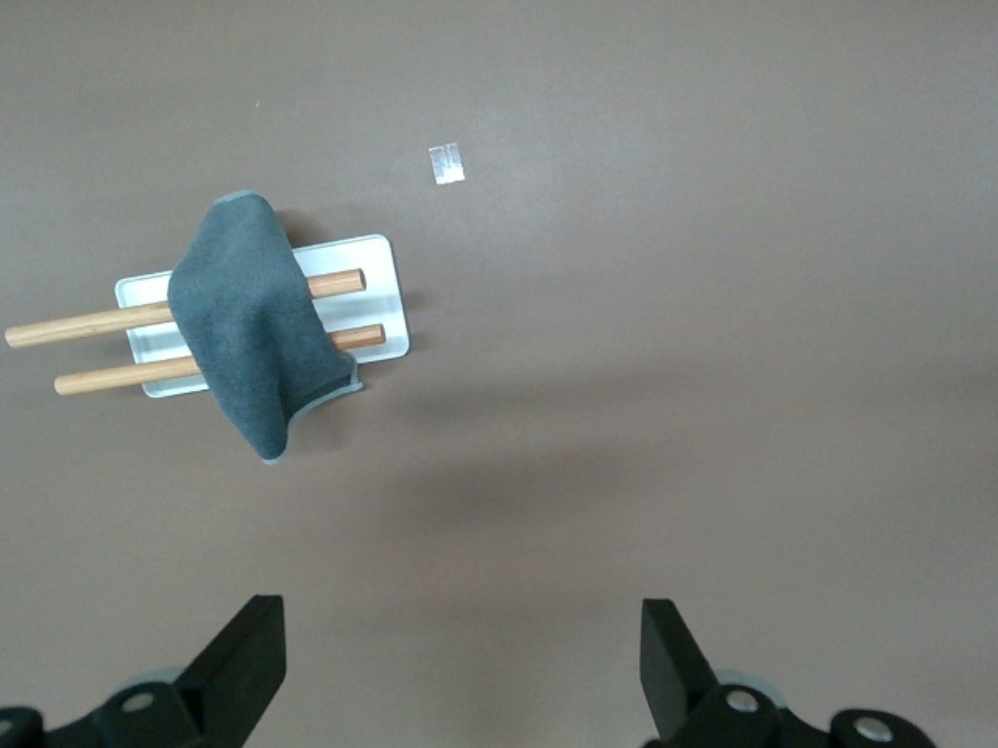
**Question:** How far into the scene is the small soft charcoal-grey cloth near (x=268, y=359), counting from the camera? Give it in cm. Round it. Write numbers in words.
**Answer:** Forty-one centimetres

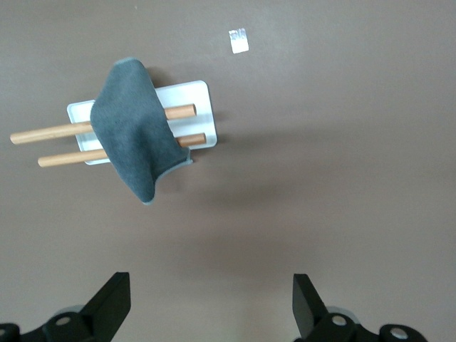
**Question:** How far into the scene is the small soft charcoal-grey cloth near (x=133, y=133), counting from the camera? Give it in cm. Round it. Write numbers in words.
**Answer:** Thirty-two centimetres

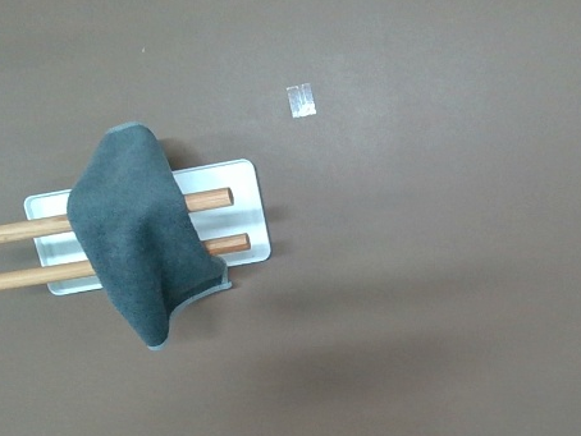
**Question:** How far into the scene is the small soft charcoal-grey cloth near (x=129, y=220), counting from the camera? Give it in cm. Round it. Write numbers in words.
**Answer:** Thirty-eight centimetres

